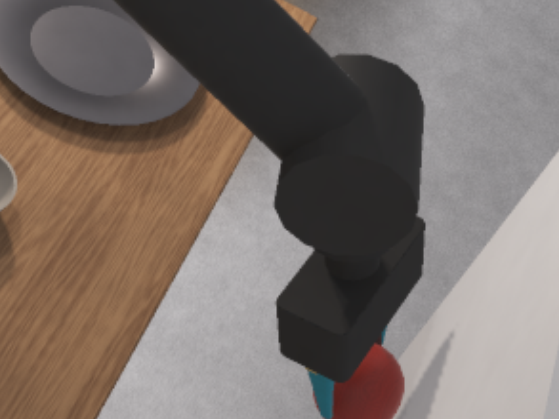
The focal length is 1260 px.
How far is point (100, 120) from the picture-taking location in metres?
1.233

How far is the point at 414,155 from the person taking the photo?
2.640 feet

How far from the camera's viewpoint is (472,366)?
139.5 centimetres

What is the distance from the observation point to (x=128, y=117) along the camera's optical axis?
1253mm

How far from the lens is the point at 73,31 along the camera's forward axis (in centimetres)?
131.9

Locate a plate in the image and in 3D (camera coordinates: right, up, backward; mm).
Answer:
(82,50), at (-206, 167, -1305)

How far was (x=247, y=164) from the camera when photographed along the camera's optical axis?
2438 millimetres

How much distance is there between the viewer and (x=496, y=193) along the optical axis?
2.652m
